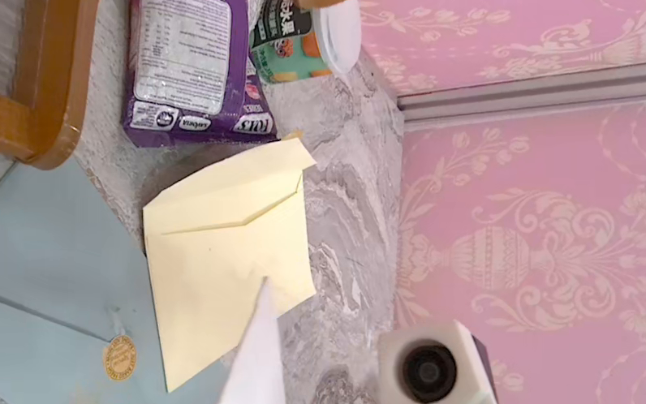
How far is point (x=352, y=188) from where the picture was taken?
Roughly 62.9 centimetres.
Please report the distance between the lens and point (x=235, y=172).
37.7 centimetres from the camera.
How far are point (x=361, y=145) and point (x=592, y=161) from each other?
Close to 31.2 centimetres.
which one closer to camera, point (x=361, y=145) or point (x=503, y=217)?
Looks like point (x=361, y=145).
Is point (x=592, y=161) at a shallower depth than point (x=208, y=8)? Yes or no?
No.
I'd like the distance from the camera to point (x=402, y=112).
The depth is 85.1 centimetres.
